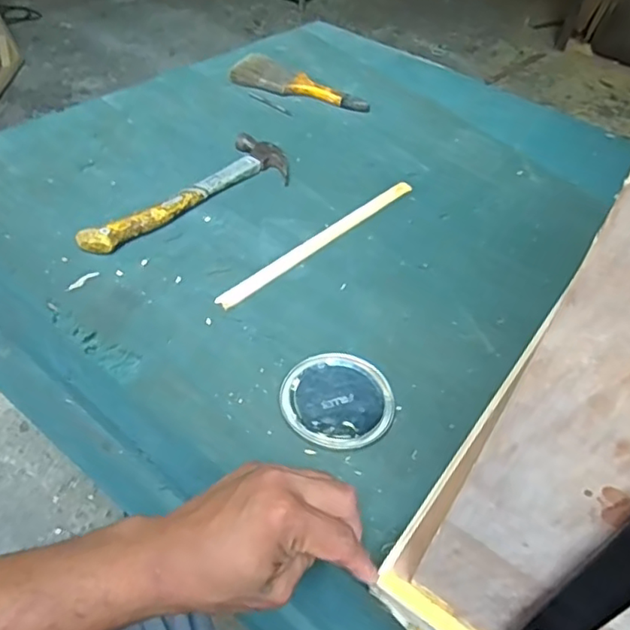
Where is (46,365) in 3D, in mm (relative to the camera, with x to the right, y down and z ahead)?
(-294, 56, 650)

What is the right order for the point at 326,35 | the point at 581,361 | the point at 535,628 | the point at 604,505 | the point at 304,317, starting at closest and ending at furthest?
the point at 581,361, the point at 604,505, the point at 535,628, the point at 304,317, the point at 326,35

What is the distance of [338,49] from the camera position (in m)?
1.018

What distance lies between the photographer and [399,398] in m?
0.522

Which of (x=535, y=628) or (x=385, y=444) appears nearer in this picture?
(x=535, y=628)

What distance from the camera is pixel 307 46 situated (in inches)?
40.03

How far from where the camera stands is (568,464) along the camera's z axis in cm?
24.3

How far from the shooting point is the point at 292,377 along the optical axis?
51.9cm

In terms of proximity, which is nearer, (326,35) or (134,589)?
(134,589)

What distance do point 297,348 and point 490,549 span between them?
0.280 m

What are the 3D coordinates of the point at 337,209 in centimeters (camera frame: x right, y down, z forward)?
(2.7, -12.6, 70.6)

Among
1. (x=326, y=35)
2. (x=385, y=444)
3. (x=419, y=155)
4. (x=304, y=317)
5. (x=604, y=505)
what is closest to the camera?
(x=604, y=505)

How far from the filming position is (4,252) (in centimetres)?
62.7

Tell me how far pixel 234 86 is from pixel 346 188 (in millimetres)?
299

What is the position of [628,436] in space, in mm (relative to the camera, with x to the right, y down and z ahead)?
(115, 45, 218)

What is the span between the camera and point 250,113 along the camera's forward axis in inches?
33.45

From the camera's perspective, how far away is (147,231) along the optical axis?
0.635 m

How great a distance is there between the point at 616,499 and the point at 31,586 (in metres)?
0.296

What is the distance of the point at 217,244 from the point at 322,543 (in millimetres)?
375

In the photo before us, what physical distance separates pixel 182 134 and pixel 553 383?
672 mm

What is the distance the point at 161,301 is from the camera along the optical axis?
1.898ft

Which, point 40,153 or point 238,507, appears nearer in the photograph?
point 238,507
